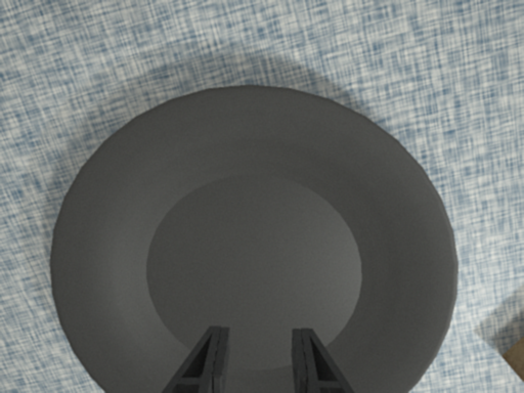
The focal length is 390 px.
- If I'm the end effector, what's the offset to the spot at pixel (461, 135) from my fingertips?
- 114 mm to the right, 43 mm up and 132 mm forward to reach the spot at pixel (461, 135).
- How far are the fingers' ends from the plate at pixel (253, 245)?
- Something like 133 mm.
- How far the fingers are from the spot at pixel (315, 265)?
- About 140 mm straight-line.
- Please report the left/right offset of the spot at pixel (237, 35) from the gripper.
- Something like 14 mm to the left.
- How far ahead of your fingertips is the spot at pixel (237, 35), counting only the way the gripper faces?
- That'd be 133 mm.
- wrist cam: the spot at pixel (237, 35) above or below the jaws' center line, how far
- Estimate: 98 mm up.
